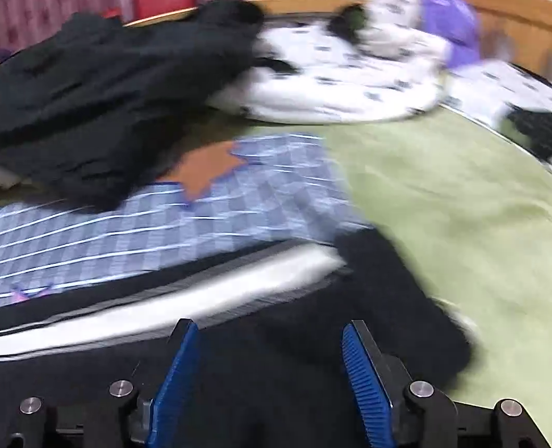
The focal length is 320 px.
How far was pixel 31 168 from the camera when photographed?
39.6 cm

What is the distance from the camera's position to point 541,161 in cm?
47.2

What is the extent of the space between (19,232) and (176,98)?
34.4 cm

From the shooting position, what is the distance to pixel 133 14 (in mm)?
1721

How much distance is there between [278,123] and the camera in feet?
2.042

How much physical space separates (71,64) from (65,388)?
486 mm

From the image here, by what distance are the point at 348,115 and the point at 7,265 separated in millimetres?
662

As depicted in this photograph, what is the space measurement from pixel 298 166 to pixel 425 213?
0.176 m

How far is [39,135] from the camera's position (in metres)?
0.399

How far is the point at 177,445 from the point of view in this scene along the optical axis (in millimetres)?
161

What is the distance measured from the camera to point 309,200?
0.367m

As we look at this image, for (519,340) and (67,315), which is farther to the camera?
(67,315)

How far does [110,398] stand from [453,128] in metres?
0.728

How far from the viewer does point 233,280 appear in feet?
0.879

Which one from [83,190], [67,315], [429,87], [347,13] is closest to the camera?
[67,315]

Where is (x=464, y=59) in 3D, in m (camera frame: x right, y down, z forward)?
(0.596, -0.534, 0.794)

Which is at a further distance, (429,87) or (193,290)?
(429,87)

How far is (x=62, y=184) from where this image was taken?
1.294 feet

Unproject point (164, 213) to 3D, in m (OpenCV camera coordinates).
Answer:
(-0.147, -0.015, 0.409)

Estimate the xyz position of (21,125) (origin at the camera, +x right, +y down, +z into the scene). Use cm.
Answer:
(-41.5, -17.2, 38.5)

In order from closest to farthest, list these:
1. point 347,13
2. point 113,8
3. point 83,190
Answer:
point 83,190 < point 347,13 < point 113,8

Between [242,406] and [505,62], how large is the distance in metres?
1.163

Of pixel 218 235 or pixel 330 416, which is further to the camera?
pixel 218 235
